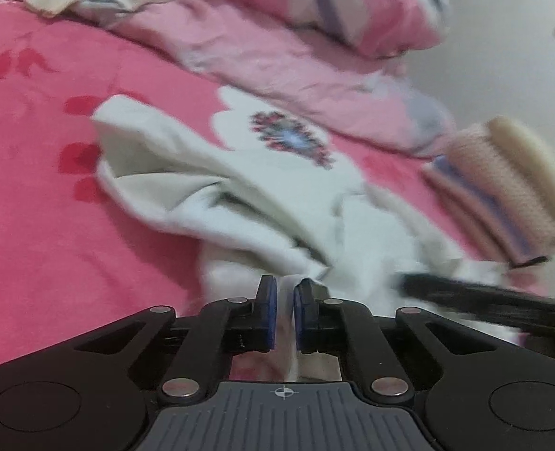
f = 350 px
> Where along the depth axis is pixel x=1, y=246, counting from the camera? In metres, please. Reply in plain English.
The camera is 0.165 m from pixel x=1, y=246.
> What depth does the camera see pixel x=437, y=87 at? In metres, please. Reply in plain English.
Maybe 1.676 m.
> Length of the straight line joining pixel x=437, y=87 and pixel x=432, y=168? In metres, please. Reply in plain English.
Just about 1.305 m.
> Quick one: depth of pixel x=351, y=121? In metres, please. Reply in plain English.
It's 0.610 m away.
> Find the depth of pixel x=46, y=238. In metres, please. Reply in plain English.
Maybe 0.189 m.
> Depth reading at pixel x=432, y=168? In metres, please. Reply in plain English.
0.675 m from the camera.
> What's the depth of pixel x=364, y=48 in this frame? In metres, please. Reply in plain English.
I'd say 0.695 m.
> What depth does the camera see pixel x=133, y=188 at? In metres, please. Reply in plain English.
About 0.226 m from the camera.
